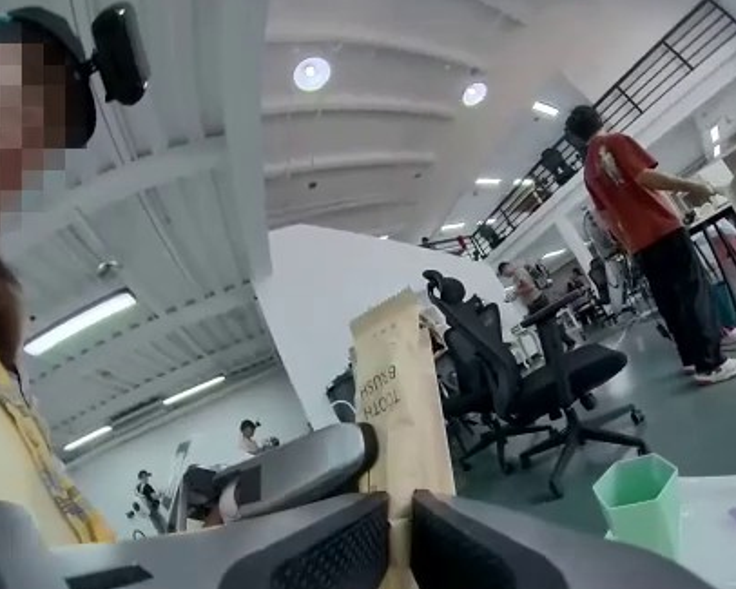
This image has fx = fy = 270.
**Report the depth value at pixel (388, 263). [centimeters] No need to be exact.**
410 centimeters or so.

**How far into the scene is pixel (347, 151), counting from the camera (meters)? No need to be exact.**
6.07 meters or so.

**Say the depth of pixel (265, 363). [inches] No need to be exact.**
Looks like 197 inches.

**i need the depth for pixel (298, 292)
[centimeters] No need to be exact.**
It's roughly 327 centimeters from the lens.

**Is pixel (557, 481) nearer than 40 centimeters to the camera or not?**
No

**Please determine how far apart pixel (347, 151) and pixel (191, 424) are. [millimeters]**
About 6255 millimeters, straight-line.

